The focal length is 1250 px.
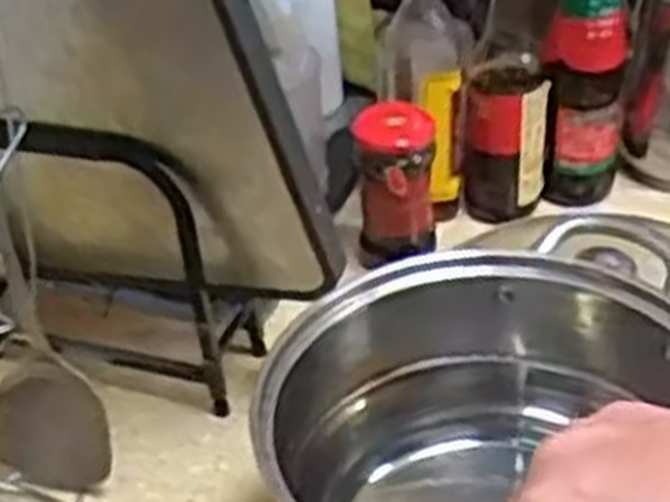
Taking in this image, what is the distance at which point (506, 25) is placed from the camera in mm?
1070

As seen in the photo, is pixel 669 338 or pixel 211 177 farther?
pixel 211 177

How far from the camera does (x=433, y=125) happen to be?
3.531ft

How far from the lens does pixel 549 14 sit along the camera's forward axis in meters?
1.047

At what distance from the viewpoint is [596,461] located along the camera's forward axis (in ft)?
1.378

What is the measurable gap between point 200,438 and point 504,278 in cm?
28.1

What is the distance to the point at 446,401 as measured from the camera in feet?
2.807

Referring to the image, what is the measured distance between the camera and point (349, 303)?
81.6cm

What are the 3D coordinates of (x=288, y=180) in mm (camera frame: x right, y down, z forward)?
(-31, -47, 838)

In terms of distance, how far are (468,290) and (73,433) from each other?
30.4 cm

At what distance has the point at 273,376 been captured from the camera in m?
0.761

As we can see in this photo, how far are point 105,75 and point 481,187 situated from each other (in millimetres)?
447

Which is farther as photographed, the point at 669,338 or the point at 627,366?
the point at 627,366

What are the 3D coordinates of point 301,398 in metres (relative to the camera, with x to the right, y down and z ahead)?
(-0.022, 0.096, 0.812)

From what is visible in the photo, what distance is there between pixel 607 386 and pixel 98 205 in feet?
1.239

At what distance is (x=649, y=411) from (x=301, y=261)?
0.465 metres

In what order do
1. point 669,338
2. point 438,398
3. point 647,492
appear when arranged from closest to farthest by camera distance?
point 647,492 < point 669,338 < point 438,398

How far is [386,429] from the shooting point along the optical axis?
2.759ft

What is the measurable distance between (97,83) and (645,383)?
1.364ft

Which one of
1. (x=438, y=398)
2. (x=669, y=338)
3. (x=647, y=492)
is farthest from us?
(x=438, y=398)

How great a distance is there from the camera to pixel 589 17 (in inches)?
41.96

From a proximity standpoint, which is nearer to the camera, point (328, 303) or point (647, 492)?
point (647, 492)

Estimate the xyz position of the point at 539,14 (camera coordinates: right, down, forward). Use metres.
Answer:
(0.165, -0.192, 1.046)
